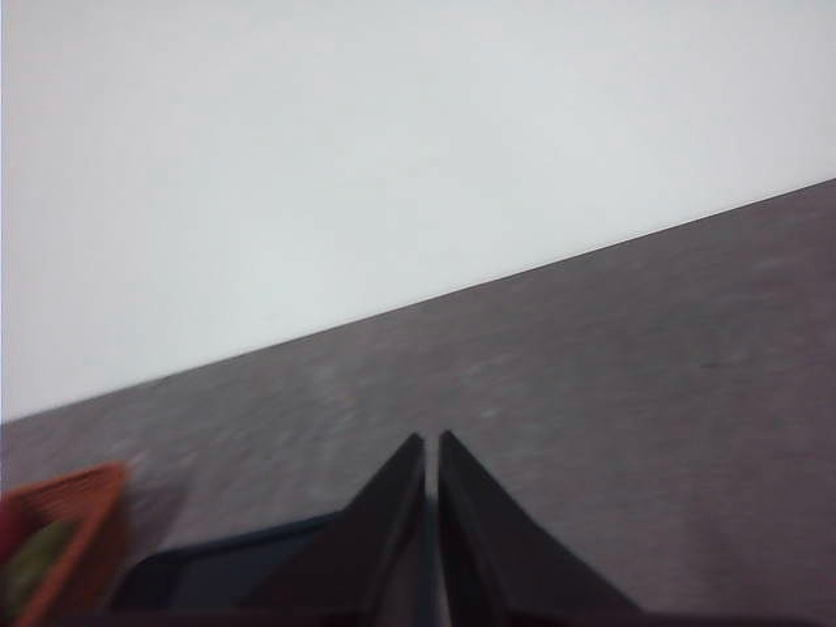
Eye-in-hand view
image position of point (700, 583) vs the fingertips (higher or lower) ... lower
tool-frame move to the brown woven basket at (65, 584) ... 26.5 centimeters left / 26.9 centimeters down / 22.5 centimeters forward
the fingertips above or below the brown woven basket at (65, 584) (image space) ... above
